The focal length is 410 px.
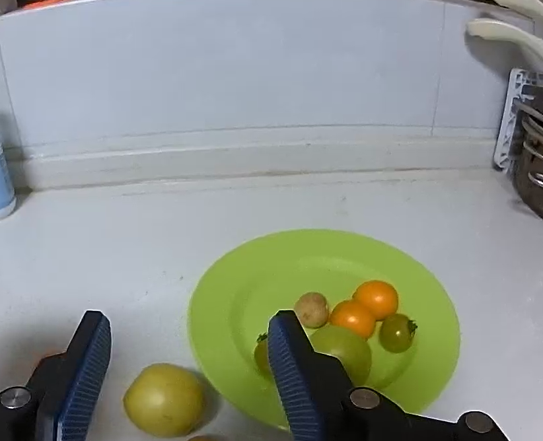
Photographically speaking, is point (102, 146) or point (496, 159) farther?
point (496, 159)

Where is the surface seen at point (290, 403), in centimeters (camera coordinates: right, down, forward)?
(0.6, 4.5, 9.5)

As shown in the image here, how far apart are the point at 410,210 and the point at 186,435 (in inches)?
14.37

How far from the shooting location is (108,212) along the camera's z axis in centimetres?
45.7

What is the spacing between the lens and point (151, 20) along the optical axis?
1.389 feet

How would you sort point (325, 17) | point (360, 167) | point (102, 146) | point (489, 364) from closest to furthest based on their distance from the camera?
point (489, 364) → point (325, 17) → point (102, 146) → point (360, 167)

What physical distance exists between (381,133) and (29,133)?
485 mm

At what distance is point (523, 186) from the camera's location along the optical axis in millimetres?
507

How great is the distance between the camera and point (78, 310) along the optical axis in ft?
1.061

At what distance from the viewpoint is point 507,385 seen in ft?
0.892

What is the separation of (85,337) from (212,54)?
0.431 m

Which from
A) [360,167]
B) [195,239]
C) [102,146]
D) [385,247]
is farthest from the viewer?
[360,167]

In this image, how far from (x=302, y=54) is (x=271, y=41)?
4.2 centimetres

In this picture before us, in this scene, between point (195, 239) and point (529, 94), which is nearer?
point (195, 239)

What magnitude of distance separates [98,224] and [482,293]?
1.382 feet

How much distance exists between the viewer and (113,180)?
509 mm

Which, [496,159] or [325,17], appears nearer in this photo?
[325,17]

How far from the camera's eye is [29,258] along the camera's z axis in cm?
37.6

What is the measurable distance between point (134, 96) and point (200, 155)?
11.4 cm

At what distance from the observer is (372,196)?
50.9cm

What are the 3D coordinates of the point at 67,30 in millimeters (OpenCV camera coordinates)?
(-237, -232, 406)

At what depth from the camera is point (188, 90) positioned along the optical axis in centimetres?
48.0

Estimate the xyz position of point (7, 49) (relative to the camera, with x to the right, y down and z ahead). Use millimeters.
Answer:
(-321, -219, 398)
